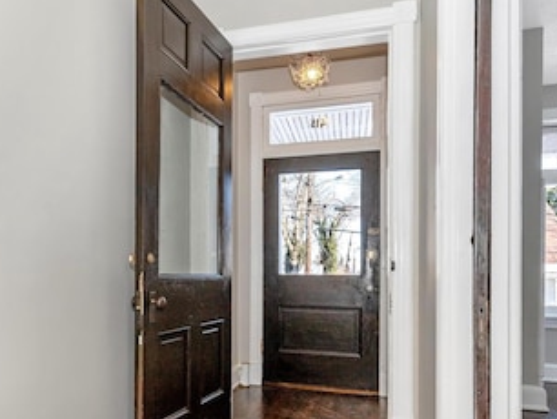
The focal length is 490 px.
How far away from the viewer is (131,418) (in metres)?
2.03

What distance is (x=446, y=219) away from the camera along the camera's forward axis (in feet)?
6.31

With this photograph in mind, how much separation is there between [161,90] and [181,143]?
393 mm

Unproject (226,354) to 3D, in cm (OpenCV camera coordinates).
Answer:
(-31, 83, 268)

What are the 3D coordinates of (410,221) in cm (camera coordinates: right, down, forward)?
(66, 8, 269)

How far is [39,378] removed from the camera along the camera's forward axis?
146 cm

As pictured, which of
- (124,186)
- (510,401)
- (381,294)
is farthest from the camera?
(381,294)

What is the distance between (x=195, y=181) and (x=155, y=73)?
71cm

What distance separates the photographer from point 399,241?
2.71 m

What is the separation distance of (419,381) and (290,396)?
145 centimetres

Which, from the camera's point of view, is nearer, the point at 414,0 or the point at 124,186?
the point at 124,186

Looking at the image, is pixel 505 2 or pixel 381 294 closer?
pixel 505 2

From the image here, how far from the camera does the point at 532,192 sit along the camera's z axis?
4035 millimetres

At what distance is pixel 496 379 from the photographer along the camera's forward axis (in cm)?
176

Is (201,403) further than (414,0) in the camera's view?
No

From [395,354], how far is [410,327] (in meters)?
0.17

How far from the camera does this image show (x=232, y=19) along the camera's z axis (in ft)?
9.92

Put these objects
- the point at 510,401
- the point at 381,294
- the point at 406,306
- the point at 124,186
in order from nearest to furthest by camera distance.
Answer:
the point at 510,401
the point at 124,186
the point at 406,306
the point at 381,294

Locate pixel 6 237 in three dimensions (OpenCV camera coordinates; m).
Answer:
(-0.82, 0.08, 1.36)

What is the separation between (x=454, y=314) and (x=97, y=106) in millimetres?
1569

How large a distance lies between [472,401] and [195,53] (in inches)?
77.0

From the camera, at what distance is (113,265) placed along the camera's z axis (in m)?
1.97

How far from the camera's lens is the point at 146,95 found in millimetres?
1991
